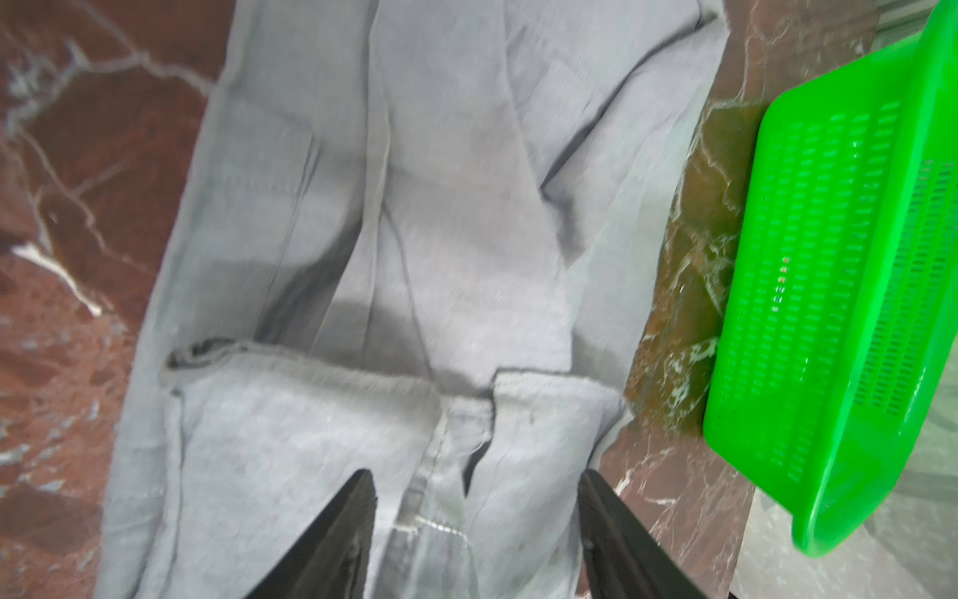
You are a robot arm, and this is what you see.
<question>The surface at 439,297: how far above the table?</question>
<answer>2.9 centimetres</answer>
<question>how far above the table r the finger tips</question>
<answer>9.4 centimetres</answer>
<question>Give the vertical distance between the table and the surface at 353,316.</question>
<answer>2.0 centimetres</answer>
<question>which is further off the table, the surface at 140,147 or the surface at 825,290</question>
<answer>the surface at 825,290</answer>
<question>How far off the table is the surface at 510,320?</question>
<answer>3.8 centimetres</answer>
